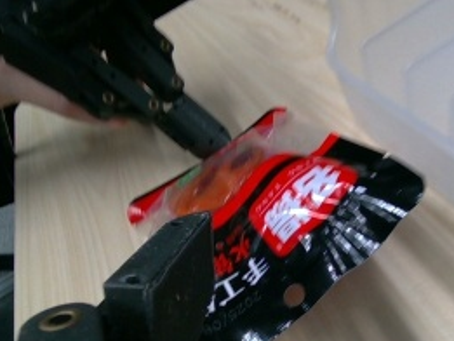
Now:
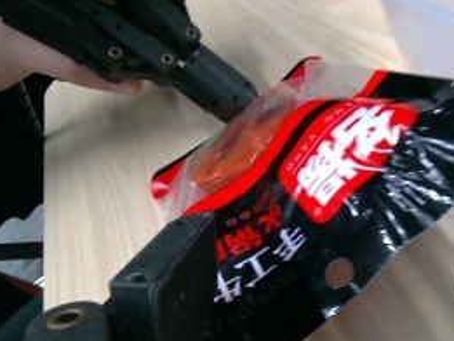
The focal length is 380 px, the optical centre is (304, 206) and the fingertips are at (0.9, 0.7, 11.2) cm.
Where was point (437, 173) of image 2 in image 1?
[369, 222]
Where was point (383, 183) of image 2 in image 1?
[331, 228]
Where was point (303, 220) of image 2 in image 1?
[267, 253]
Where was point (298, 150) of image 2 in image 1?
[265, 196]
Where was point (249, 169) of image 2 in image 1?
[223, 207]
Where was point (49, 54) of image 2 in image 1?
[45, 92]
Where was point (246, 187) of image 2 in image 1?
[220, 221]
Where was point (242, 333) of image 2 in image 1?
out of view
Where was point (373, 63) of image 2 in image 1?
[330, 118]
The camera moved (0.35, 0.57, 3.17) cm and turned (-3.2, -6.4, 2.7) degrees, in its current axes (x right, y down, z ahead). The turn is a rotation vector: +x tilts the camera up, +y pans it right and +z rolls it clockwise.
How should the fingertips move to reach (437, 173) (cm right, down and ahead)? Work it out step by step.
Match in image 1: (369, 222)
Lens distortion: small
Corrected for the turn = (369, 222) rotated by (3.2, 6.4, -2.7) degrees = (414, 197)
Parallax in y = 197 - 173 = 24 px
Pixels from centre = 197 - 206 = -9 px
Depth = (focal length * move down - pixels from centre * move ahead) / parallax = (380 * 0.57 - (-9) * 3.17) / 24 = (216.6 - (-28.53)) / 24 = 245.13 / 24 = 10.2 cm
Right of the camera = (x - centre x) * depth / focal length = (437 - 304) * 10.2 / 380 = 3.6 cm
Down from the camera = (y - centre y) * depth / focal length = (173 - 206) * 10.2 / 380 = -0.9 cm
Offset = (right, down, depth) - fingertips = (3.6, -0.9, 10.2) - (0.9, 0.7, 11.2) = (2.7, -1.6, -1.0) cm
Would closing now pinch that exact spot? no
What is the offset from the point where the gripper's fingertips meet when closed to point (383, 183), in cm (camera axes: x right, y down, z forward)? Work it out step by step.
Match in image 1: (331, 228)
Lens distortion: small
Corrected for the turn = (331, 228) rotated by (3.2, 6.4, -2.7) degrees = (375, 205)
Parallax in y = 205 - 183 = 22 px
Pixels from centre = 205 - 206 = -1 px
Depth = (focal length * move down - pixels from centre * move ahead) / parallax = (380 * 0.57 - (-1) * 3.17) / 22 = (216.6 - (-3.17)) / 22 = 219.77 / 22 = 10.0 cm
Right of the camera = (x - centre x) * depth / focal length = (383 - 304) * 10.0 / 380 = 2.1 cm
Down from the camera = (y - centre y) * depth / focal length = (183 - 206) * 10.0 / 380 = -0.6 cm
Offset = (right, down, depth) - fingertips = (2.1, -0.6, 10.0) - (0.9, 0.7, 11.2) = (1.2, -1.3, -1.2) cm
Would closing now pinch that exact spot? maybe
